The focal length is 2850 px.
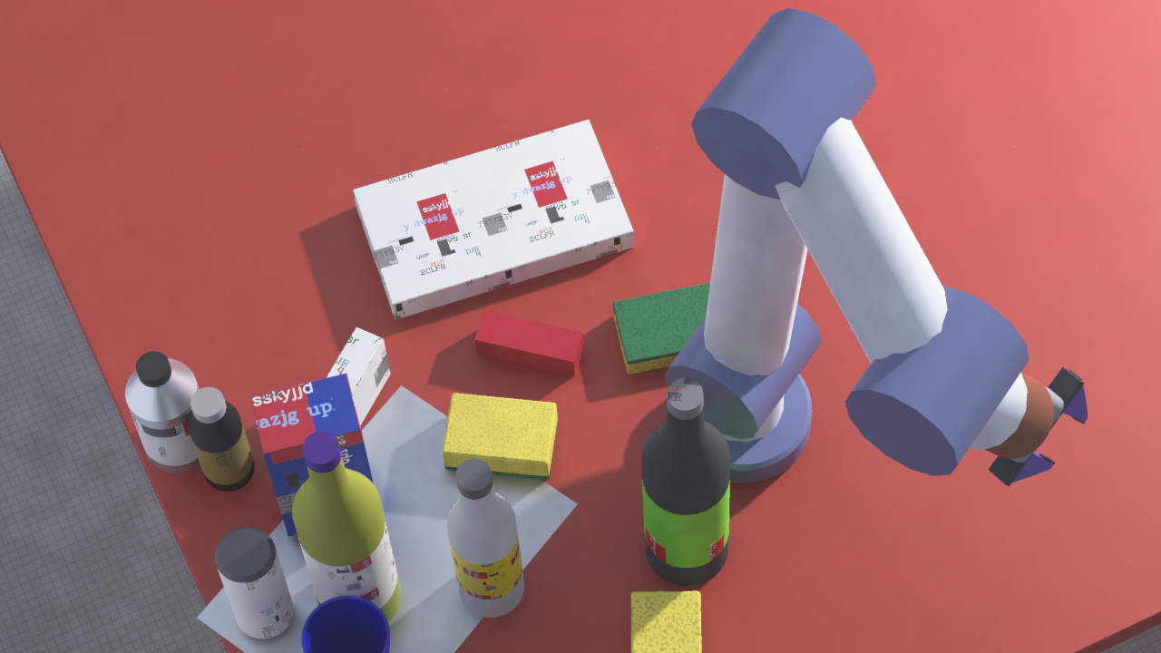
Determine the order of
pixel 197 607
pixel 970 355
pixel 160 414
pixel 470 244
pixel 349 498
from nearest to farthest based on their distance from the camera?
pixel 970 355 < pixel 349 498 < pixel 160 414 < pixel 470 244 < pixel 197 607

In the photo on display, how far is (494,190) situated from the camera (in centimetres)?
276.0

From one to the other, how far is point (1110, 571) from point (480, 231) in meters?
0.675

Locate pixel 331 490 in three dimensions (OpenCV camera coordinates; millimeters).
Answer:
(-206, 136, 2363)

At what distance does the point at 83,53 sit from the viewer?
2895 millimetres

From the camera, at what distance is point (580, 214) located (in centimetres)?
274.3

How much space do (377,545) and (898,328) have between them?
553 millimetres

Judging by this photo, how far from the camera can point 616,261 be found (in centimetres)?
275.2

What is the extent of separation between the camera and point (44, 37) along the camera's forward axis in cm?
290.6

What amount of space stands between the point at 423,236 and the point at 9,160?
43.5 cm

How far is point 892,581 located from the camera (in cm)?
257.8

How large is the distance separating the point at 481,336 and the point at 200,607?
963 mm

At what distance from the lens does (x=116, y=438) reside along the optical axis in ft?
11.896

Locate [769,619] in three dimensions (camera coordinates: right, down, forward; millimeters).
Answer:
(170, 264, 2564)

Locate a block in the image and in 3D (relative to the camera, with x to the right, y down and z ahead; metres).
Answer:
(529, 343), at (-0.048, 0.016, 2.680)

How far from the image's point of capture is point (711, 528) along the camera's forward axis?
2491mm

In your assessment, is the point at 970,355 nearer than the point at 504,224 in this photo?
Yes

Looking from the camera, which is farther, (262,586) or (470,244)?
(470,244)
